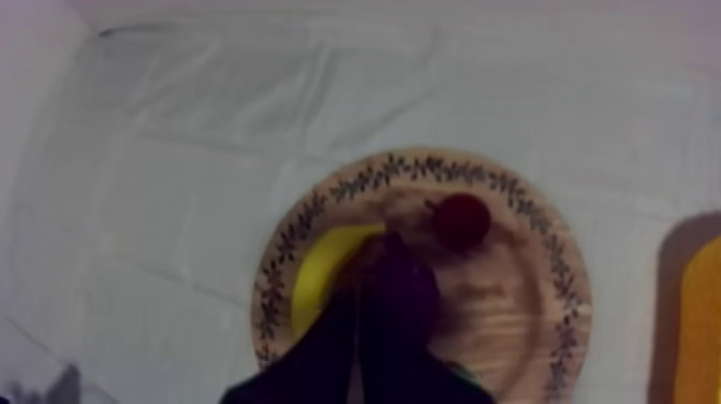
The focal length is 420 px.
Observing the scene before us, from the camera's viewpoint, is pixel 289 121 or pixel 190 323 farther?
pixel 289 121

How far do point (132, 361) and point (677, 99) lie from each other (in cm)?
67.7

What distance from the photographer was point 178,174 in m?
0.439

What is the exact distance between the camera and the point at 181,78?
0.479 meters

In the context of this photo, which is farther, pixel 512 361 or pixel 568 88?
pixel 568 88

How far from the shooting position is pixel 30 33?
0.471 m

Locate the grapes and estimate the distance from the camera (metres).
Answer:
[405,292], 0.311 metres

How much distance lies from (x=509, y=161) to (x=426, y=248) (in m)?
0.115

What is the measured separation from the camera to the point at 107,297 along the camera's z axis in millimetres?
412

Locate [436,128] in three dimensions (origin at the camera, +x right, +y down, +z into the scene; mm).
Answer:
(63, -73, 401)

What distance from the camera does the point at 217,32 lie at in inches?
19.27

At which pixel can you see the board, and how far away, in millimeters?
[428, 168], 380 millimeters

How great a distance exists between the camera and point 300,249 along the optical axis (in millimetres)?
381

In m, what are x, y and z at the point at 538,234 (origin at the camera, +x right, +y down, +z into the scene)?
(0.146, 0.028, 0.347)

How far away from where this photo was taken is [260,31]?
0.476 meters

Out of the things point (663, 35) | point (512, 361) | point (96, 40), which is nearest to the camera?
point (512, 361)

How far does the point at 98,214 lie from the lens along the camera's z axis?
446 millimetres

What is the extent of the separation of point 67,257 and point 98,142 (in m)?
0.162

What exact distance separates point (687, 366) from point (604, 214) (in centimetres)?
17.5
